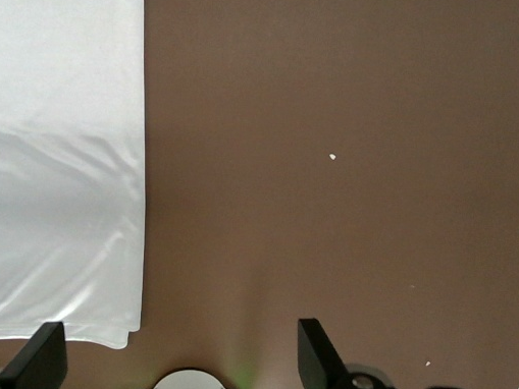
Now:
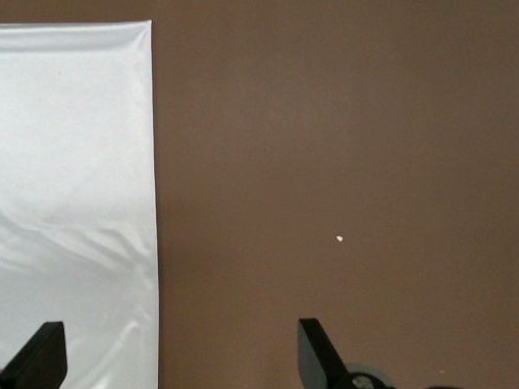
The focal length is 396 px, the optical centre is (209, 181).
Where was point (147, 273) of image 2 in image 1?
[134, 183]
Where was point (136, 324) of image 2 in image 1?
[121, 235]
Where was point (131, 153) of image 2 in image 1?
[118, 53]
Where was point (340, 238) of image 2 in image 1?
[332, 157]
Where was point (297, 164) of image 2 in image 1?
[297, 76]
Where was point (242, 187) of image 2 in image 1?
[237, 98]
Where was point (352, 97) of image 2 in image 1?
[363, 4]
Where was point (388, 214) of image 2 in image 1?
[385, 134]
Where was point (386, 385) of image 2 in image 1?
on the gripper
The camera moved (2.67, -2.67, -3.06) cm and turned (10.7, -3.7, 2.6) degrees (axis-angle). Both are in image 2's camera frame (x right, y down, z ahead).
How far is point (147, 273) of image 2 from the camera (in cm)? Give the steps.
In image 1: (134, 183)
Lens distortion: small
Corrected for the turn = (134, 183) rotated by (-10.7, 3.7, -2.6) degrees = (161, 260)
Shift in x = 161 - 147 = 14 px
Pixels from centre = 161 - 209 = -48 px
Depth = (focal length * move right - pixels from centre * move ahead) / shift = (396 * 2.67 - (-48) * (-3.06)) / 14 = (1057.32 - 146.88) / 14 = 910.44 / 14 = 65.0 cm
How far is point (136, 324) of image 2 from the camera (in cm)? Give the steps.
In image 1: (121, 235)
Lens distortion: small
Corrected for the turn = (121, 235) rotated by (-10.7, 3.7, -2.6) degrees = (149, 316)
Shift in x = 149 - 136 = 13 px
Pixels from centre = 149 - 209 = -60 px
Depth = (focal length * move right - pixels from centre * move ahead) / shift = (396 * 2.67 - (-60) * (-3.06)) / 13 = (1057.32 - 183.6) / 13 = 873.72 / 13 = 67.2 cm
